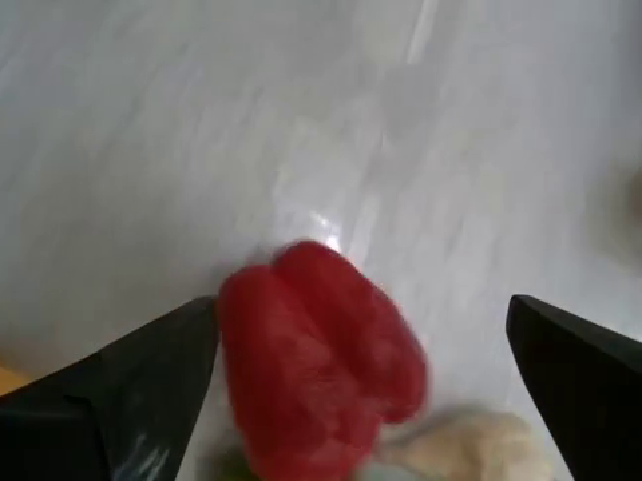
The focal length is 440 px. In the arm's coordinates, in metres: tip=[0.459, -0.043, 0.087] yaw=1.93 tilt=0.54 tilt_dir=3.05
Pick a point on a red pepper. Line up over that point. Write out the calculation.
Red pepper: at (317, 354)
Where the gripper would land: (330, 313)
Error right in the picture ≈ -0.005 m
Error up in the picture ≈ -0.012 m
Picture right, in the arm's axes = (cos(yaw), sin(yaw)) = (cos(1.93), sin(1.93)) = (-0.352, 0.936)
Picture up, in the arm's axes = (-sin(yaw), cos(yaw)) = (-0.936, -0.352)
Move = error right · picture right + error up · picture up = -0.005 · (-0.352, 0.936) + (-0.012) · (-0.936, -0.352) = (0.013, 0.000) m
Goal = tip + move = (0.459, -0.043) + (0.013, 0.000) = (0.472, -0.043) m
Distance to move = √(0.013² + 0.000²) = 0.013 m
Lined up before the move (within 0.02 m)? 0.013 < 0.02, so yes
